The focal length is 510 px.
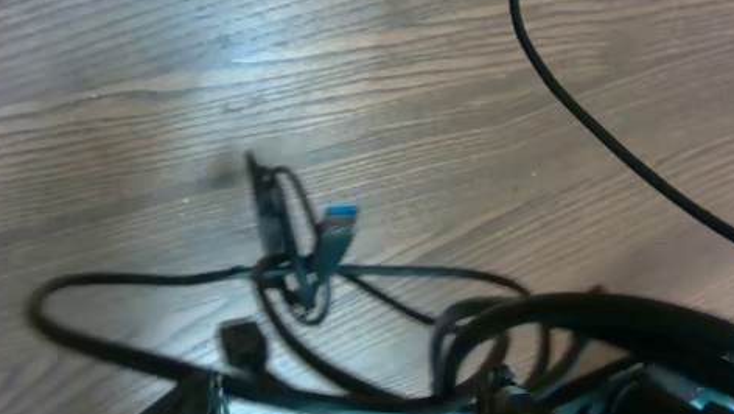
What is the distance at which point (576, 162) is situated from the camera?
0.46 meters

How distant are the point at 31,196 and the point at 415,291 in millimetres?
290

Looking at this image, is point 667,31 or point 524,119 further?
point 667,31

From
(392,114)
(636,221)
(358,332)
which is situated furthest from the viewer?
(636,221)

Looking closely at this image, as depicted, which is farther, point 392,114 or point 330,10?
point 392,114

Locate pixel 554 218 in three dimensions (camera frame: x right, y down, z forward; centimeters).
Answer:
(17.0, 1.1, 46.1)

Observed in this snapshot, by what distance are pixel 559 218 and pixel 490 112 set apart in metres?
0.12

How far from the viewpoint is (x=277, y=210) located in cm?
37.3

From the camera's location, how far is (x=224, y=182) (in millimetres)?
356

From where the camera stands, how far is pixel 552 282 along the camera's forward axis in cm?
47.7

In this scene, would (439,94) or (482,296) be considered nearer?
(439,94)

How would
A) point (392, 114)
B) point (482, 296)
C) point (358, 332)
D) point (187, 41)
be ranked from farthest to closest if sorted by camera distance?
1. point (482, 296)
2. point (358, 332)
3. point (392, 114)
4. point (187, 41)

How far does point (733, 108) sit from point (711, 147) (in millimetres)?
43

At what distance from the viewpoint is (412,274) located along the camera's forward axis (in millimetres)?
424

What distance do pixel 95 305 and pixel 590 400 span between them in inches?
17.60

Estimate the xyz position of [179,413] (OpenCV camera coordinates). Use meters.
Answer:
(-0.028, 0.031, 0.074)

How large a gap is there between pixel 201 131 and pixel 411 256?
191mm

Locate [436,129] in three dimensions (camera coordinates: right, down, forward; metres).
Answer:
(0.054, -0.060, 0.402)

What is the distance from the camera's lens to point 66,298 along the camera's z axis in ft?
1.10

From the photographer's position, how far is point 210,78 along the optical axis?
33.8cm

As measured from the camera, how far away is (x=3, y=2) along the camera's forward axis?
0.953ft

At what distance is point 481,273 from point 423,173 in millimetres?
109

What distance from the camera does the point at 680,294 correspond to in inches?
21.24
